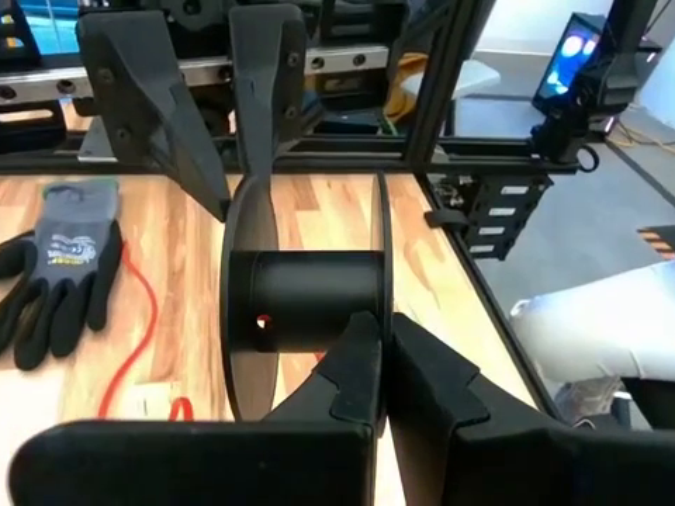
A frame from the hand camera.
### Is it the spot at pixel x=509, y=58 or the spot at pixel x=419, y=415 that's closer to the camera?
The spot at pixel x=419, y=415 is closer to the camera.

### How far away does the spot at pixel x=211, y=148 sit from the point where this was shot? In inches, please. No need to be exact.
Roughly 6 inches.

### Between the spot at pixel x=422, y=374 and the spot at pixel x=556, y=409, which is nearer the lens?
It's the spot at pixel x=422, y=374.

